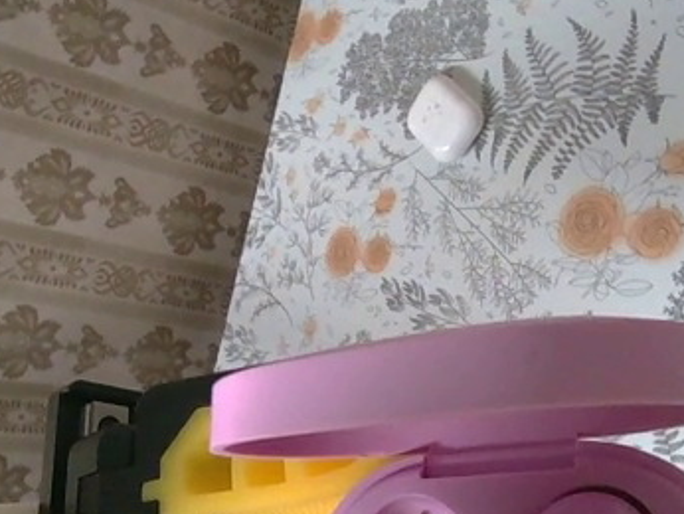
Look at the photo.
The distance from the camera to the surface at (101, 370) comes out to 73.3 cm.
In the comparison between the surface at (669, 70) and the surface at (202, 406), the closer to the camera is the surface at (202, 406).
The surface at (592, 289) lies at roughly 43.4 cm from the camera.
The surface at (202, 406) lies at a distance from the surface at (101, 370) of about 63.9 cm.
